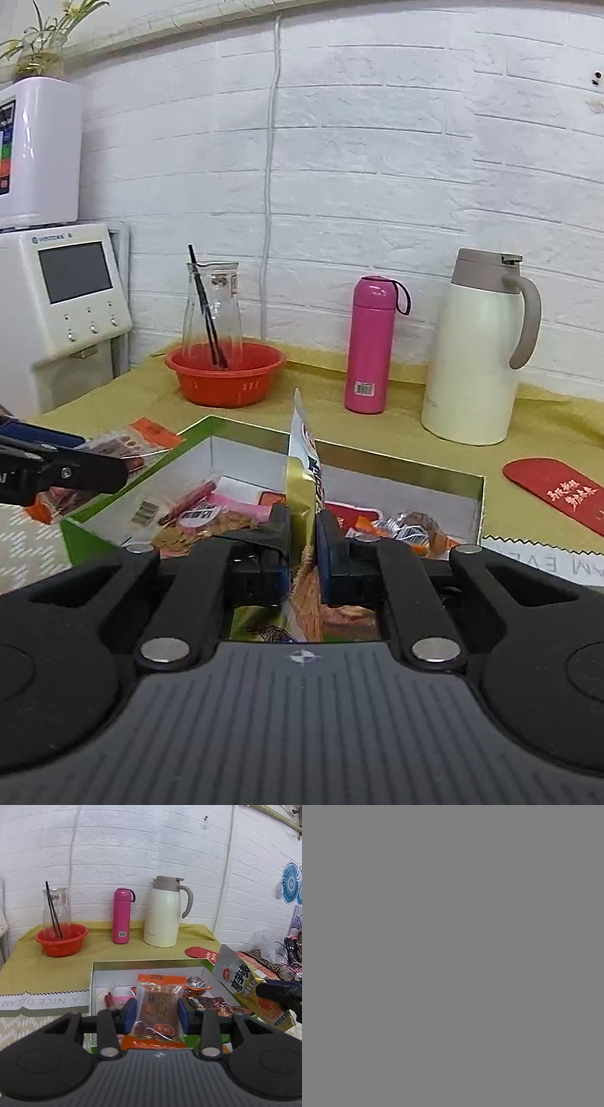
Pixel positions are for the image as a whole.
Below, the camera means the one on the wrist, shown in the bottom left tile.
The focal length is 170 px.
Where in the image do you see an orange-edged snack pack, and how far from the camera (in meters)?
[159, 1005], 0.154 meters

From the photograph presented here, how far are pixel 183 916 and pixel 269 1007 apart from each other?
48.0 centimetres

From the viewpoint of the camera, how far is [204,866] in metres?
0.670

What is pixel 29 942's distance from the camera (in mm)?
542

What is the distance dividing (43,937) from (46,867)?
0.261 meters

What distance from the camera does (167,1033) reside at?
0.134 m

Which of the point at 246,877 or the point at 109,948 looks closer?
the point at 109,948

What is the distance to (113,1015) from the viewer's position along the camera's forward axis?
0.100 meters

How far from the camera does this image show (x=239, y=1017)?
0.084 meters

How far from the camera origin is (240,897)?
799mm

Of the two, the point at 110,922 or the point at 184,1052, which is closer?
the point at 184,1052

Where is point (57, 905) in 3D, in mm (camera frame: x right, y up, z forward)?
(-287, 155, 458)

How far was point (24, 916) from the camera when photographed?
0.534 m

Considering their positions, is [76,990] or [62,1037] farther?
[76,990]

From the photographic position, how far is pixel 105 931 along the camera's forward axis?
0.665 meters

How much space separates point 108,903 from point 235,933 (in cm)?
70.3

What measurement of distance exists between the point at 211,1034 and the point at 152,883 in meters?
0.662

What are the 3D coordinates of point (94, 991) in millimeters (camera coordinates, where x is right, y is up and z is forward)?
(-112, -69, 323)
